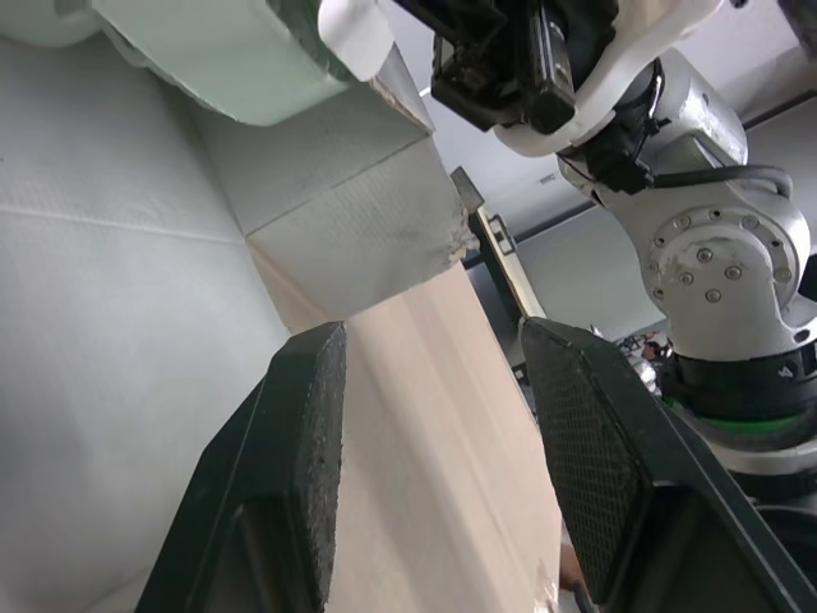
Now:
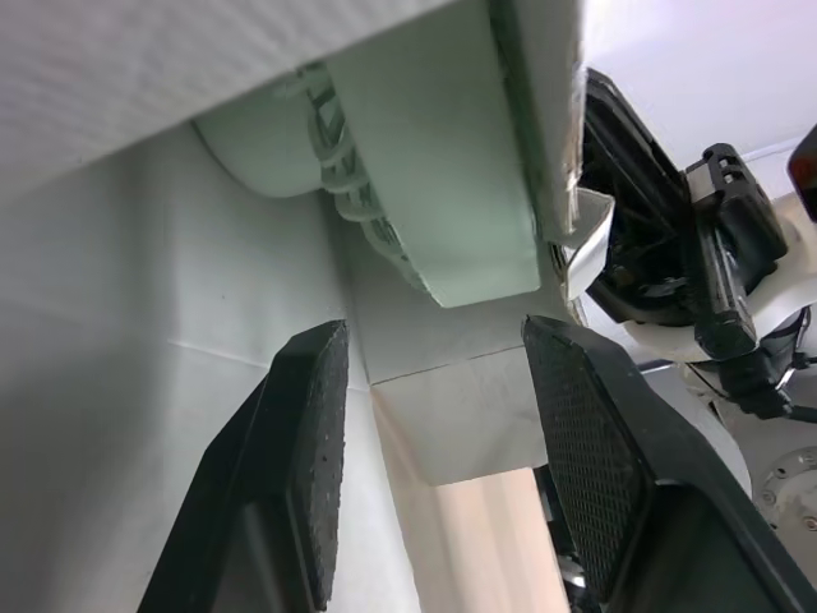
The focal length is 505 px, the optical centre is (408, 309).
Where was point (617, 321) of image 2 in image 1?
[483, 129]
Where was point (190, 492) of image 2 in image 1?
on the gripper
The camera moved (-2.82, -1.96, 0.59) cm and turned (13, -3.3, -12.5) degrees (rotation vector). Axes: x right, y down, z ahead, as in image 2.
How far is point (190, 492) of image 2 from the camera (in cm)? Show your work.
Same point in image 1: it moves with the camera, so can't triangulate
Depth by eye: about 6.4 cm
